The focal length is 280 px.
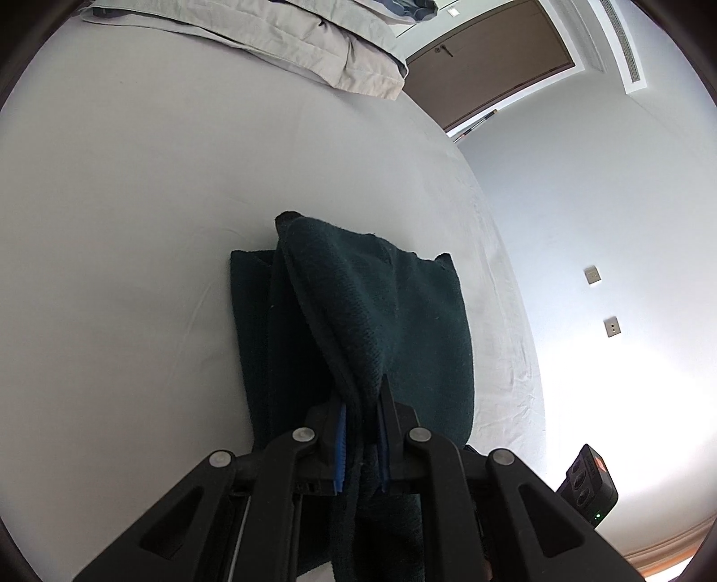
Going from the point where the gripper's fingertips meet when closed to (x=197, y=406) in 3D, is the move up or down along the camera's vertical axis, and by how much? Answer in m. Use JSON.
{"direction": "down", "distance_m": 0.025}

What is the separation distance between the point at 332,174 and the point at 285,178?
83 millimetres

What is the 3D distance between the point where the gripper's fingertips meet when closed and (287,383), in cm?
4.3

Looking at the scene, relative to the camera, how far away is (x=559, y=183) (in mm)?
1470

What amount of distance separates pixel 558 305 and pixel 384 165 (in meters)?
1.537

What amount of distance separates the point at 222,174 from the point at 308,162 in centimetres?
12.2

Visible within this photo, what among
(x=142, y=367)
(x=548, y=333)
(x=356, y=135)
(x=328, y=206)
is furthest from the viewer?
(x=548, y=333)

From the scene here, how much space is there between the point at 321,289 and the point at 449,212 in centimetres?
58.2

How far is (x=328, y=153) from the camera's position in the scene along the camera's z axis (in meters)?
0.324

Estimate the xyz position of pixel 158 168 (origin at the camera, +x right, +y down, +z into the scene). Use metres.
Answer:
(-0.157, -0.108, 0.154)

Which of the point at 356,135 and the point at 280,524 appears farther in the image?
the point at 356,135

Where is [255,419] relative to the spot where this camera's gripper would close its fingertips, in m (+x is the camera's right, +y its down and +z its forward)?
(-0.063, 0.036, 0.021)

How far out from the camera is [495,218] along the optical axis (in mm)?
1867

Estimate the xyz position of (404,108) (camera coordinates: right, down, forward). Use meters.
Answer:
(0.172, -0.722, 0.806)

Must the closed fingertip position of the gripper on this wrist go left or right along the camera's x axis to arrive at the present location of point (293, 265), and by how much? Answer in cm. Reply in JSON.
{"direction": "left", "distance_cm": 3.2}

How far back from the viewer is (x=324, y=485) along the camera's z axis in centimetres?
6.5

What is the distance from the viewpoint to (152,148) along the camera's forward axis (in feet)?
0.496

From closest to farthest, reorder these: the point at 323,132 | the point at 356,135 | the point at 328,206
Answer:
the point at 328,206 < the point at 323,132 < the point at 356,135

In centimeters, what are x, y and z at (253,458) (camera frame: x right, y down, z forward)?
(-3.1, 4.6, 6.9)

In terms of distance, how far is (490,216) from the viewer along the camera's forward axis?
99.8 centimetres

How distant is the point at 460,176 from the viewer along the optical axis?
0.898 metres

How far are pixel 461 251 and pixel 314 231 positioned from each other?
0.499m

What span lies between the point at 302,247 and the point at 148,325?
0.105 metres

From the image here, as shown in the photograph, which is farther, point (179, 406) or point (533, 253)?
point (533, 253)

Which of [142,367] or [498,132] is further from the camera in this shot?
[498,132]

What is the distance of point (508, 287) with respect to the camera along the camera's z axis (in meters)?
0.771

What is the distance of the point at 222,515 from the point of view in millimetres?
46
